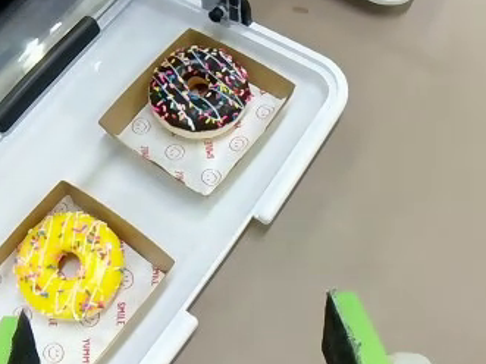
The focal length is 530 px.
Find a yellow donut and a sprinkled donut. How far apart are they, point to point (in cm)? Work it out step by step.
Yellow donut: at (60, 298), depth ≈ 41.5 cm
Sprinkled donut: at (198, 90), depth ≈ 51.2 cm
Gap in the image plane ≈ 21.4 cm
Depth gap = 51.2 - 41.5 = 9.7 cm
Straight-line distance = √(gap in the image plane² + depth gap²) = √(21.4² + 9.7²) = 23.5 cm
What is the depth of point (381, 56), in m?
0.534
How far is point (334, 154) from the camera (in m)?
0.488
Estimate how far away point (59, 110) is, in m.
0.532
